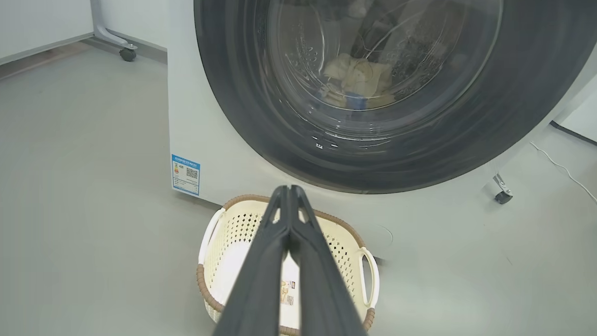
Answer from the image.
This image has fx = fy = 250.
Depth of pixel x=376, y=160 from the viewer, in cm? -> 41.6 centimeters
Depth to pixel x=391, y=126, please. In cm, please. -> 42.0 centimeters
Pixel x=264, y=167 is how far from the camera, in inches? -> 19.7 inches
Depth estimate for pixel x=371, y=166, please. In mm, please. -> 420 millimeters
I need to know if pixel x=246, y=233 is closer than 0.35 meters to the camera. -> no
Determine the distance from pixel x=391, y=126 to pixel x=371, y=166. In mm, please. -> 75 millimeters
